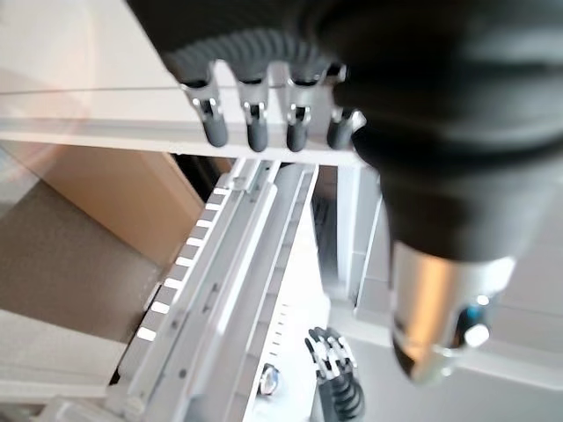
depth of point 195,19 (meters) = 0.07
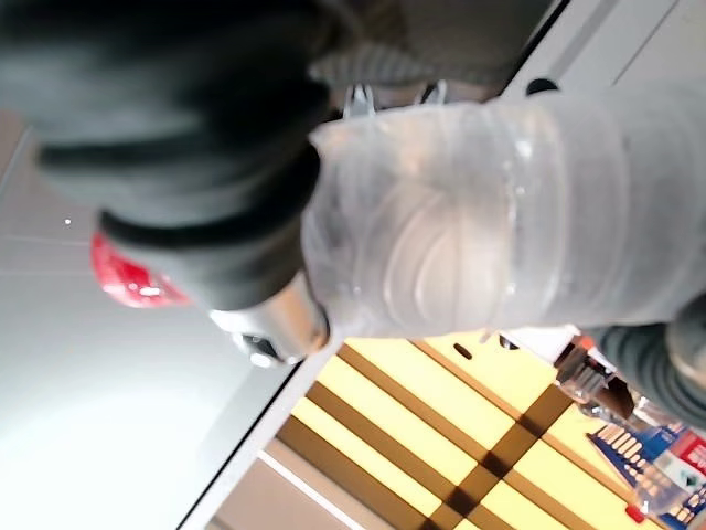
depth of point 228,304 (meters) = 0.10
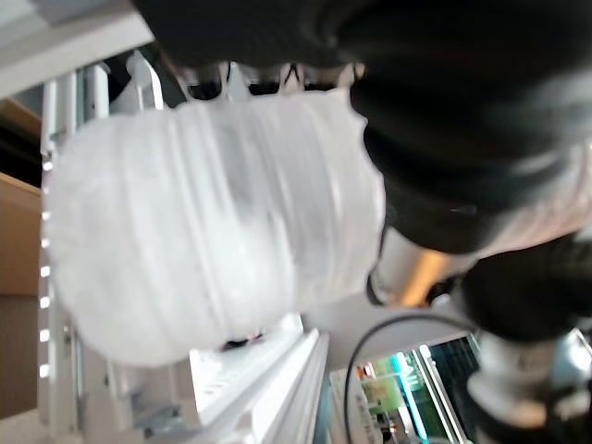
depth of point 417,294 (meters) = 0.10
